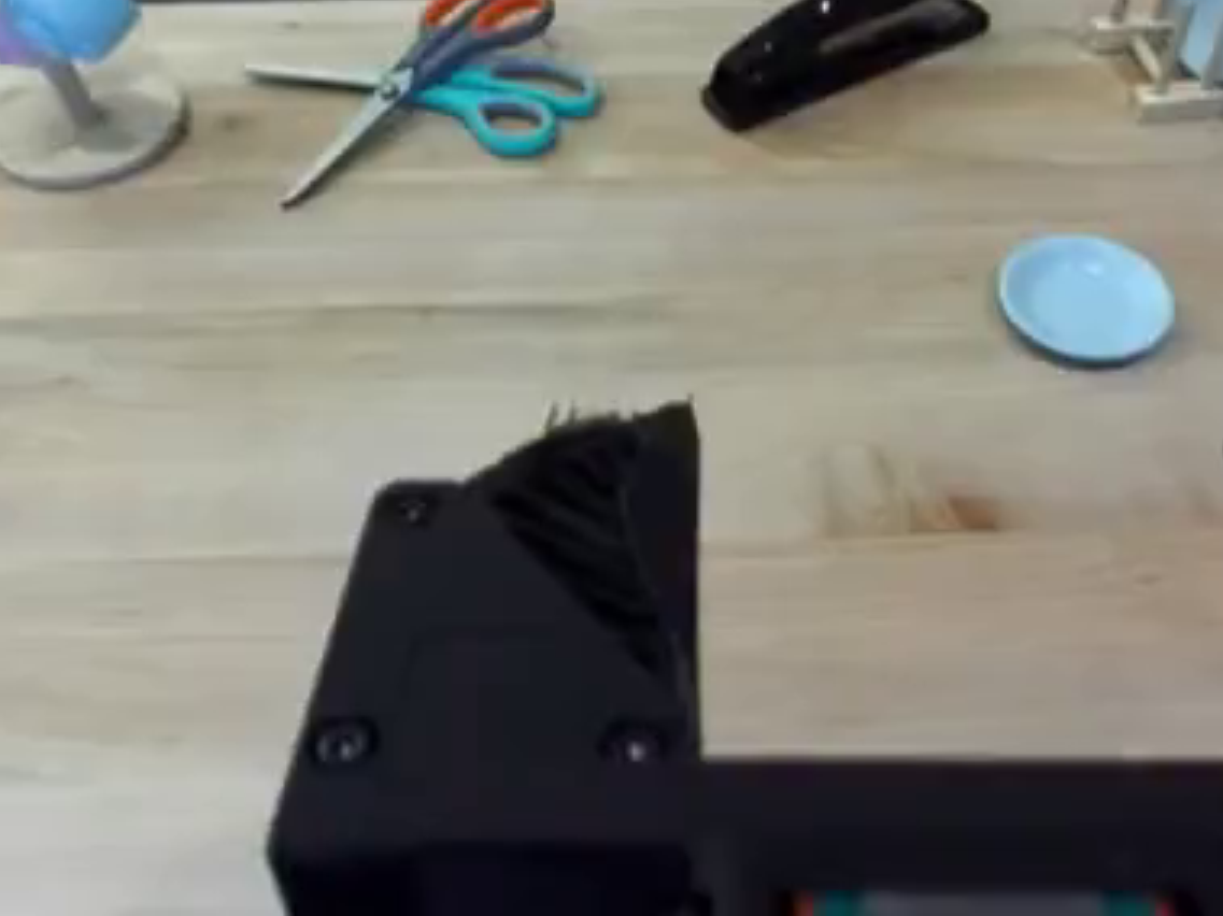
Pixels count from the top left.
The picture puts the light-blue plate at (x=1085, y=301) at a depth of 55 cm.
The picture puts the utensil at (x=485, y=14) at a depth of 67 cm.
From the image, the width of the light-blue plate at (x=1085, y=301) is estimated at 8 cm.
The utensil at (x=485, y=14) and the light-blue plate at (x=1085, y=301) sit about 37 cm from each other.
